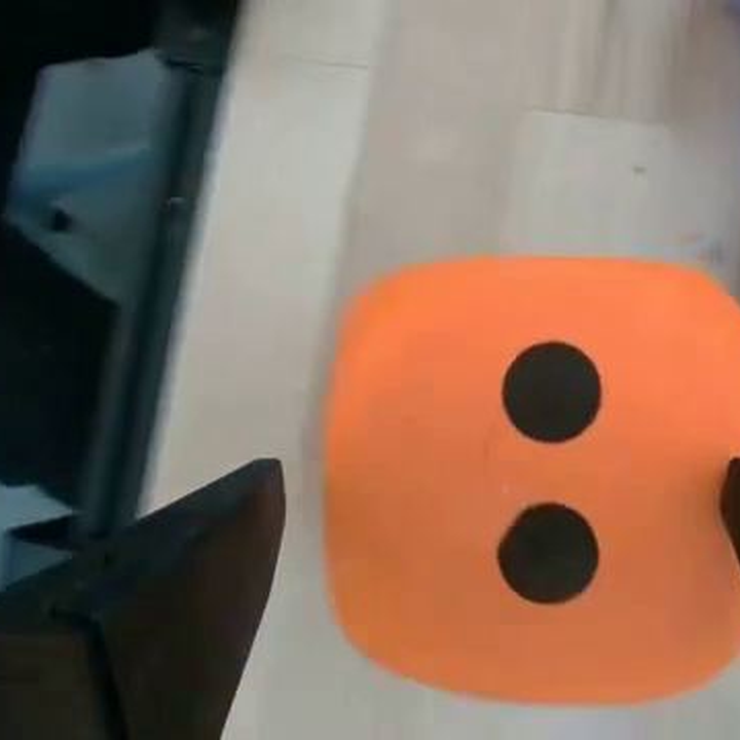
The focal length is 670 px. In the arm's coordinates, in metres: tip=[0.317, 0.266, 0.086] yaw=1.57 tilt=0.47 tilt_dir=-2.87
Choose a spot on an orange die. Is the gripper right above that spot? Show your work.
Orange die: pixel (545, 551)
Where the gripper would land: (505, 484)
Error right in the image ≈ 0.006 m
Error up in the image ≈ -0.011 m
Image right, in the arm's axes = (cos(yaw), sin(yaw)) = (cos(1.57), sin(1.57)) = (0.001, 1.000)
Image up, in the arm's axes = (-sin(yaw), cos(yaw)) = (-1.000, 0.001)
Move = error right × image right + error up × image up = 0.006 × (0.001, 1.000) + (-0.011) × (-1.000, 0.001) = (0.011, 0.006) m
Target = tip + move = (0.317, 0.266) + (0.011, 0.006) = (0.328, 0.272) m
Distance to move = √(0.011² + 0.006²) = 0.013 m
Lined up (within 0.02 m)? 0.013 < 0.02, so yes
